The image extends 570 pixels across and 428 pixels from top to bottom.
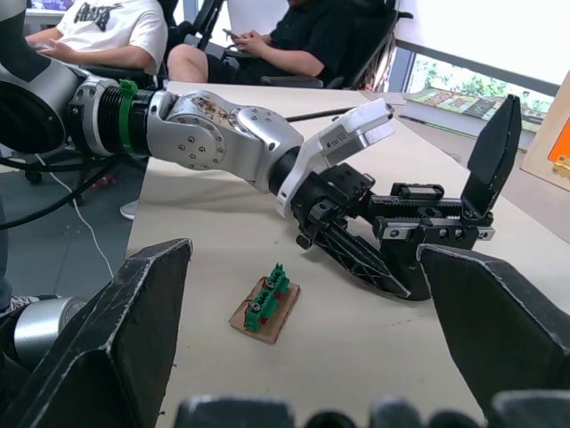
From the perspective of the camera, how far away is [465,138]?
57.0 centimetres

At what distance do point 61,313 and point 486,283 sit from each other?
14.46 inches

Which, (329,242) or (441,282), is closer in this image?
(441,282)

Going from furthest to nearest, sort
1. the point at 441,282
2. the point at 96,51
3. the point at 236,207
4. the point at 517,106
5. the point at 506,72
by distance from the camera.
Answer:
1. the point at 96,51
2. the point at 506,72
3. the point at 236,207
4. the point at 517,106
5. the point at 441,282

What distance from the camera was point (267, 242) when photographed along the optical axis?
10.83 inches

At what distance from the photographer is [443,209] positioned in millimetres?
228

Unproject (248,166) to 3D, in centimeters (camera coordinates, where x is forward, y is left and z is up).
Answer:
(28.3, 3.1, 4.0)

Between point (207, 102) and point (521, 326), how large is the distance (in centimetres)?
26.1

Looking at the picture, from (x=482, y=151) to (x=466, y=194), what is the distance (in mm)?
29

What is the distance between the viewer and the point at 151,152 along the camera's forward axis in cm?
28.3

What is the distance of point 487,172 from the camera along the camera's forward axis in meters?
0.208

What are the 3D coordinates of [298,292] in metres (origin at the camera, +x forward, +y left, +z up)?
(0.232, -0.007, -0.051)

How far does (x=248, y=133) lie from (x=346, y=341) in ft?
0.550

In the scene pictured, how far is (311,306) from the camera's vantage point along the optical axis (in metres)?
0.224

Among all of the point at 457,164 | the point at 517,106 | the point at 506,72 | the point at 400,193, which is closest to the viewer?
the point at 517,106

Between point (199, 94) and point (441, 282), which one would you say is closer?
point (441, 282)

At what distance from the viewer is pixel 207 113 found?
0.267 metres

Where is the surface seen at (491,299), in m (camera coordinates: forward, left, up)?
(0.072, -0.042, -0.017)

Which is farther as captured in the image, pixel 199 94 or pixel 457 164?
pixel 457 164

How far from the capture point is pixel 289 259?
0.855 feet

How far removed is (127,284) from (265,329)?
0.479 feet

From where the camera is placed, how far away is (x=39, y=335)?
307mm

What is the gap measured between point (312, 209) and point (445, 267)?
0.157 meters
